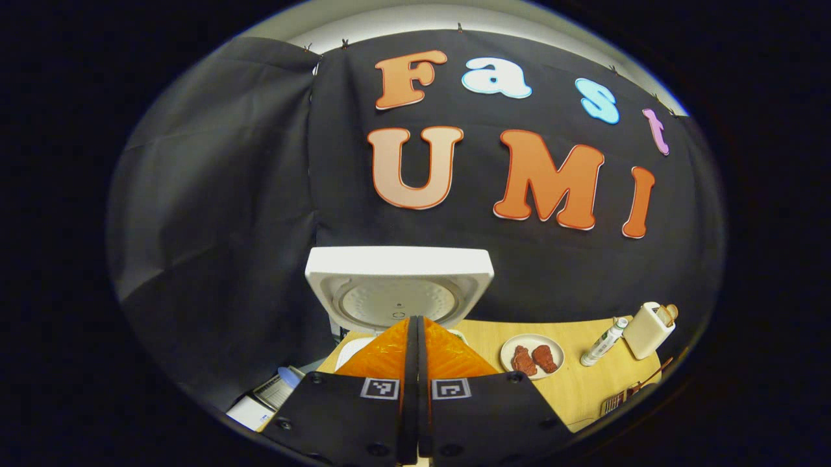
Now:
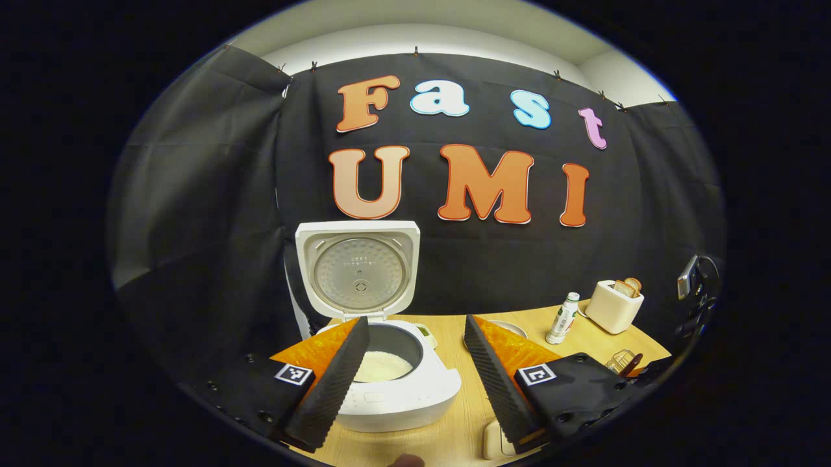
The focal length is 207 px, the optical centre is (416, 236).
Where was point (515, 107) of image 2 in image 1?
[582, 96]
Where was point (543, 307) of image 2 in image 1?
[585, 322]
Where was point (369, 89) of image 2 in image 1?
[412, 64]
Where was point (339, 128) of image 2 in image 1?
[378, 105]
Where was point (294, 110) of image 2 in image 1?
[326, 88]
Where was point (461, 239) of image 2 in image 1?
[516, 240]
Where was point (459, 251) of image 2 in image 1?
[513, 254]
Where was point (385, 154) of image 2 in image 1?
[434, 135]
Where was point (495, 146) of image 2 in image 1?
[562, 136]
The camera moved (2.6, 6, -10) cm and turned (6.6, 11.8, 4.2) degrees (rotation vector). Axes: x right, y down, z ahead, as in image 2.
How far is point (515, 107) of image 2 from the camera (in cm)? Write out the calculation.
In image 1: (582, 96)
Lens distortion: too large to triangulate
Depth ≈ 62.5 cm
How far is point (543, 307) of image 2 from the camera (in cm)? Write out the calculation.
In image 1: (585, 322)
Lens distortion: too large to triangulate
Depth ≈ 73.0 cm
